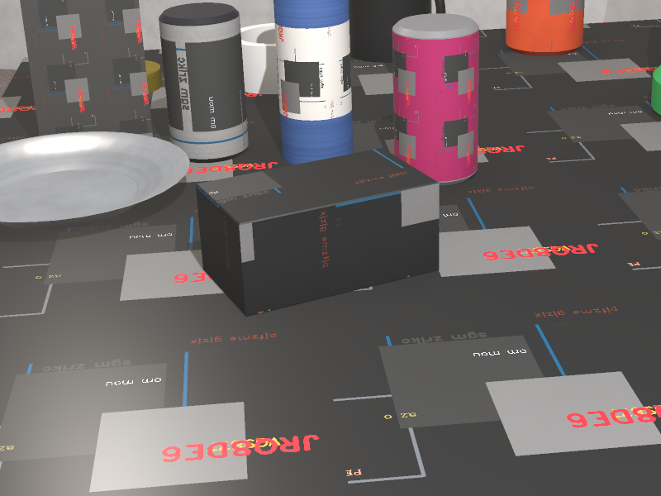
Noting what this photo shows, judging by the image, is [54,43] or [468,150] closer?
[468,150]

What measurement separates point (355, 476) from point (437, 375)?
0.10m

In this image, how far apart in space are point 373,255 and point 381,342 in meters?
0.08

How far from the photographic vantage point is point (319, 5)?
0.93 meters

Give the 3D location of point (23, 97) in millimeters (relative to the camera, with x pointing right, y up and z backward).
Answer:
(-309, 152, -1198)

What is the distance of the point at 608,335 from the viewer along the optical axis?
697 mm

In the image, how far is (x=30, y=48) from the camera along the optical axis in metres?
1.00

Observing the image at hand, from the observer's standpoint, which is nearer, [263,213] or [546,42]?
[263,213]

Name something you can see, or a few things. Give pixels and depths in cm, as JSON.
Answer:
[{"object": "box", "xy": [318, 229], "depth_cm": 73.5}]

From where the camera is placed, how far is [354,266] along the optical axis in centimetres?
75.7

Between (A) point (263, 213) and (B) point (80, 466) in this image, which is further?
(A) point (263, 213)

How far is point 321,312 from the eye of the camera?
73.9 cm

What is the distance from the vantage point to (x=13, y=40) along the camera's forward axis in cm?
443.8

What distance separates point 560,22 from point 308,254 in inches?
24.15

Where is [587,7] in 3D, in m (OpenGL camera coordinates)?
(0.828, 0.775, -3.830)

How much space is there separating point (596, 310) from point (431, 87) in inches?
9.66

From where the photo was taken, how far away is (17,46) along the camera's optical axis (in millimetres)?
4444

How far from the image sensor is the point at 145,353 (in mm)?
699
